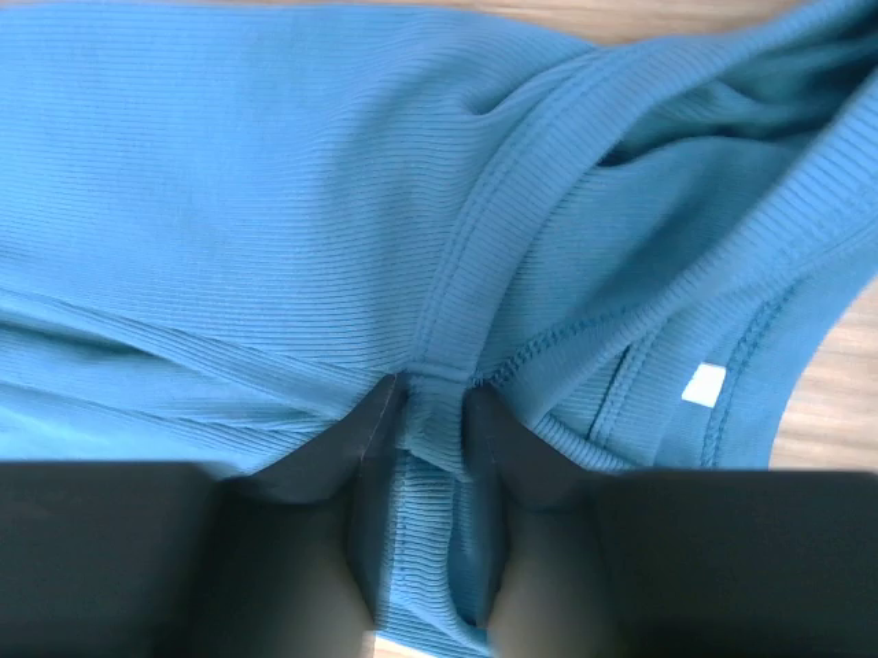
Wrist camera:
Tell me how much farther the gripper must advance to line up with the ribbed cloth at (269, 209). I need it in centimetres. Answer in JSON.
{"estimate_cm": 3.5}
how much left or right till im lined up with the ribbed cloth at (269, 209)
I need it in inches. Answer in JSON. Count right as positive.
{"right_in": -1.7}
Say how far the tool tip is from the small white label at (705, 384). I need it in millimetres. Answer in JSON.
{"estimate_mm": 74}
